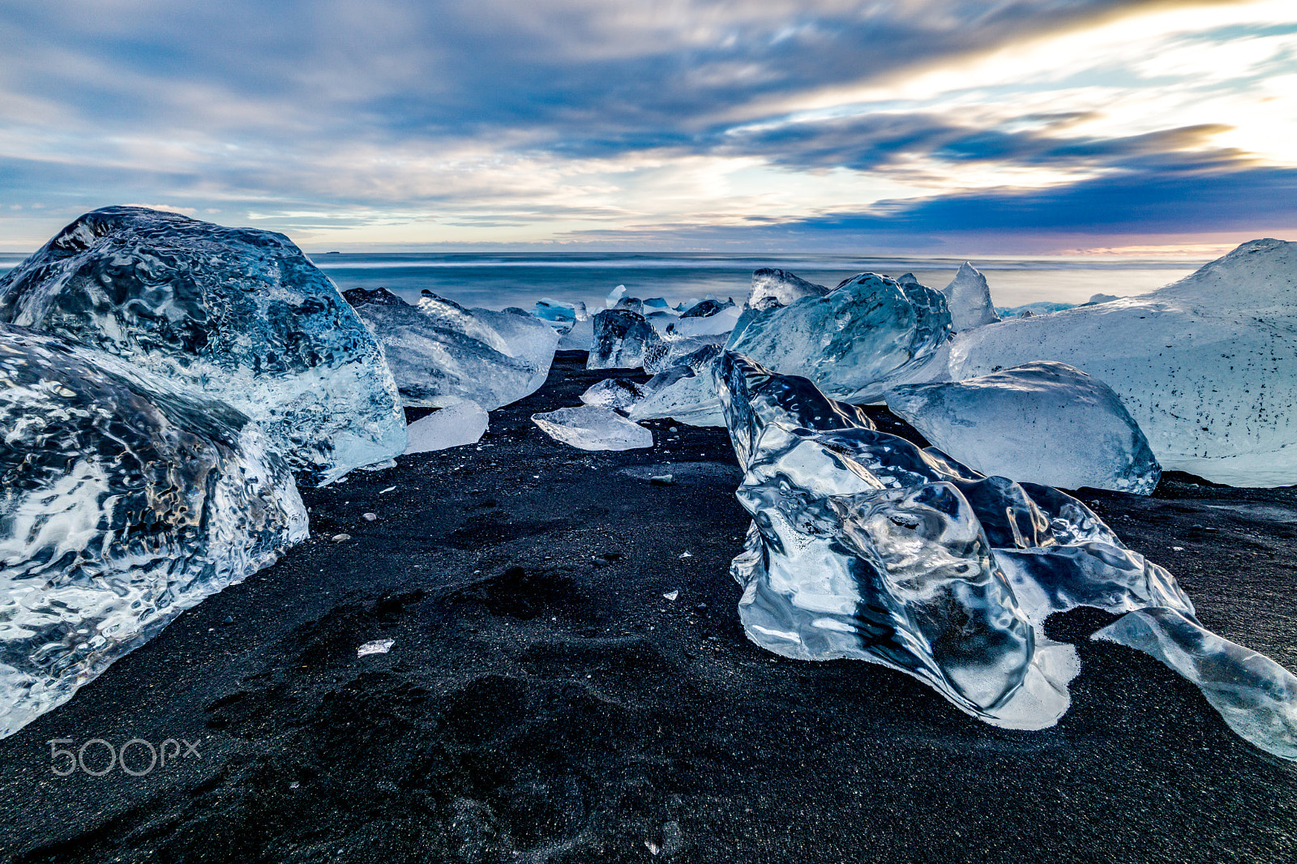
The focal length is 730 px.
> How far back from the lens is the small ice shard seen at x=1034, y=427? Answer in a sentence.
The small ice shard seen at x=1034, y=427 lies at roughly 175.8 cm from the camera.
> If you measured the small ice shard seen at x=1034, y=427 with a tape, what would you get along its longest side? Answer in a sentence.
Measured along its longest side, the small ice shard seen at x=1034, y=427 is about 68.0 cm.
